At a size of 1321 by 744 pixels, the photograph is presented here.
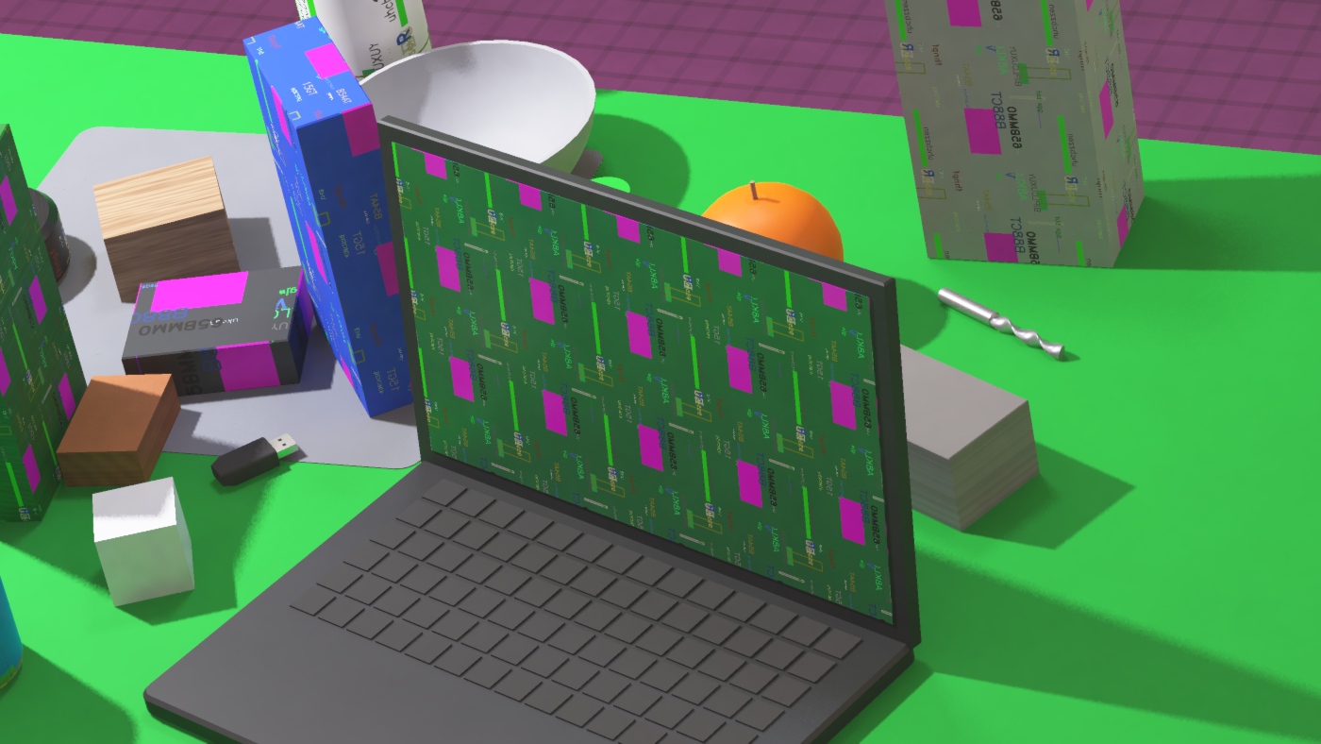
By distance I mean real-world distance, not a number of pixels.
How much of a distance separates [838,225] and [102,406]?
0.392 meters

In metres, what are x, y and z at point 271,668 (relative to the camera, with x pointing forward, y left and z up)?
(2.216, 0.182, -0.139)

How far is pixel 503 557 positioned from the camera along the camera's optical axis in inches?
88.74

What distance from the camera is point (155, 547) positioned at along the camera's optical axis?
2.281m

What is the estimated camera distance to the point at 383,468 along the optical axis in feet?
7.720

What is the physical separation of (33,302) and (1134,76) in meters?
1.845

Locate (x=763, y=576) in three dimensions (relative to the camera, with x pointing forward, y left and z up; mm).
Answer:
(2196, -48, -95)

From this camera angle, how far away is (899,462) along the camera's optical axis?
2102 millimetres

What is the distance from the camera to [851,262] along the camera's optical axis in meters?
2.431

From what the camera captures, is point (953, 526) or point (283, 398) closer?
point (953, 526)

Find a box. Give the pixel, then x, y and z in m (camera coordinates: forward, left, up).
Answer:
(222,330), at (2.427, 0.225, 0.021)

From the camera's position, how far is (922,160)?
93.86 inches

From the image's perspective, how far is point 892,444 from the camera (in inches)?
82.58

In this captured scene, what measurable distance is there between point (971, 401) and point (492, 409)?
232 millimetres

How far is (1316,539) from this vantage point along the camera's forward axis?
2.179 metres

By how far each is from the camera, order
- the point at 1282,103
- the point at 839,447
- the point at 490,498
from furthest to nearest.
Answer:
1. the point at 1282,103
2. the point at 490,498
3. the point at 839,447

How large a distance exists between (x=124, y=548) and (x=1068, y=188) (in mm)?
502

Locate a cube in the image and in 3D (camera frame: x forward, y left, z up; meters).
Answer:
[142, 541], at (2.278, 0.249, -0.082)

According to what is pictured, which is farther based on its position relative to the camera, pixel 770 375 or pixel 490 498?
pixel 490 498
